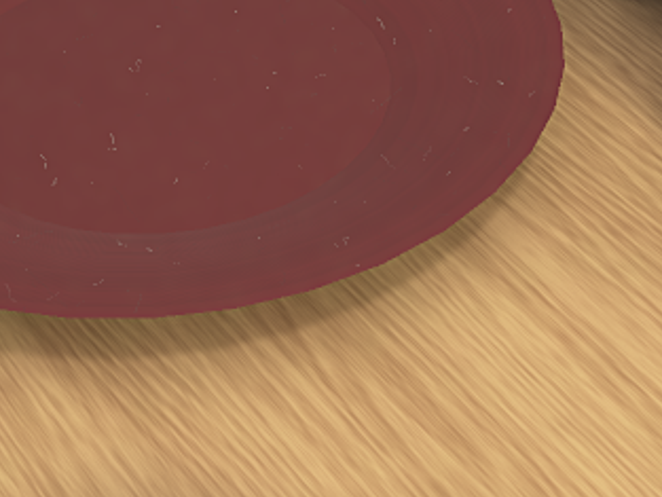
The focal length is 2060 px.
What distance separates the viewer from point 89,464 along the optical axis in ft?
1.581

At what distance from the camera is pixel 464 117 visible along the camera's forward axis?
56.0 centimetres

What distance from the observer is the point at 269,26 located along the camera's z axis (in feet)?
2.003

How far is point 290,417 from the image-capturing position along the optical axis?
1.612ft

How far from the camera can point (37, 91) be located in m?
0.589

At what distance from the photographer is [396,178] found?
0.543 m

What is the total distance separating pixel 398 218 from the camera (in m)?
0.523

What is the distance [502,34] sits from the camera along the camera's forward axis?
0.585 m

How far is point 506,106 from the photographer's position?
21.96 inches
